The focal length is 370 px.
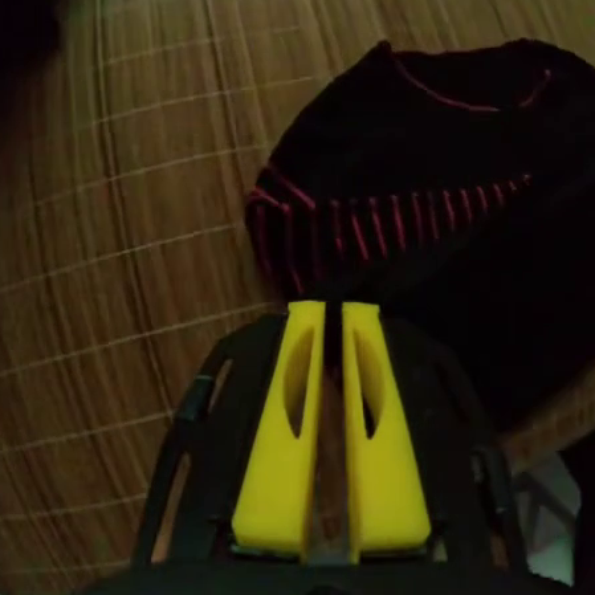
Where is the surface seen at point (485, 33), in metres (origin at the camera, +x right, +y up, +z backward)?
(0.215, 0.317, -0.343)

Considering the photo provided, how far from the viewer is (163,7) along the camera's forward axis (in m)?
0.292

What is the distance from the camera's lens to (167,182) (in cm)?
30.4

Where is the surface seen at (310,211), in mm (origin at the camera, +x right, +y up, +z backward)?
(10, 72, -306)

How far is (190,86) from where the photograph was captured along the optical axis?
302 millimetres

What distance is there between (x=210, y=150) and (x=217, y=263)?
0.099m

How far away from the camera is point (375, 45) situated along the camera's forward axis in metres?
0.324

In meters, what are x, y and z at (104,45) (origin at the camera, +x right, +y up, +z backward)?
(-0.189, 0.242, -0.286)

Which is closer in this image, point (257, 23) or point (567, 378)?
point (257, 23)

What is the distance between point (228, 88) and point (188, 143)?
64 mm

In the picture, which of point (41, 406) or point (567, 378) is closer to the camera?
point (41, 406)

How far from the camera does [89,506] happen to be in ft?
0.971

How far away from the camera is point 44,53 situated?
0.276 m

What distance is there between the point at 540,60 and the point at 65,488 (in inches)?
27.98

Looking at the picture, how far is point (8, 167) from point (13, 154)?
1.3 cm

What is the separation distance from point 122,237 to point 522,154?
40.7cm

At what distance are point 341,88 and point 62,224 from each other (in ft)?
0.908

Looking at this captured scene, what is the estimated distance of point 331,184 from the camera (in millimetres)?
311

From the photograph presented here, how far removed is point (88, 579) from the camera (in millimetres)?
290

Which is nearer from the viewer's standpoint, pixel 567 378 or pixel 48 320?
pixel 48 320

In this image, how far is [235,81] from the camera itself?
1.011 feet
